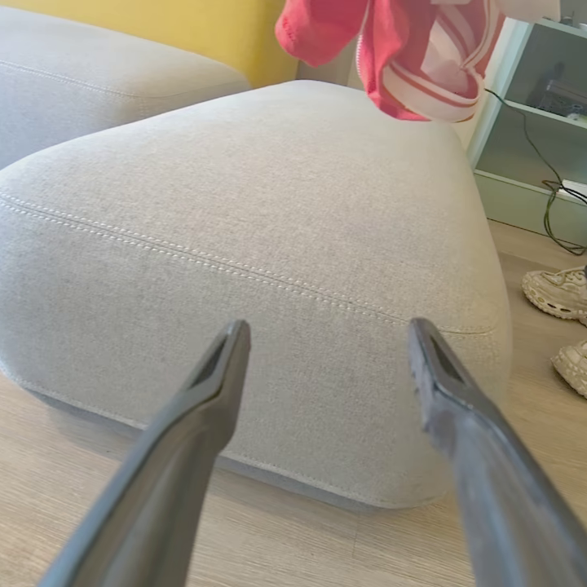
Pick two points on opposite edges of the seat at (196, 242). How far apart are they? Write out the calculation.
Physical size ≈ 51.8 cm
Edges: (3, 169), (510, 360)
Apparent size = √((510 - 3)² + (360 - 169)²) = 542 px
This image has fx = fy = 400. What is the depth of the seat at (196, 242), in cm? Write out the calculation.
Distance = focal length · physical size / apparent size = 400 · 51.8 / 542 = 38.2 cm
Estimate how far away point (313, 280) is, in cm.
34.5
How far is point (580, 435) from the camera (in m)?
0.740
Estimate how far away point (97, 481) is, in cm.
49.2
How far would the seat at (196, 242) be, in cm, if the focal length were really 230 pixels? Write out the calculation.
Distance = focal length · physical size / apparent size = 230 · 51.8 / 542 = 22.0 cm
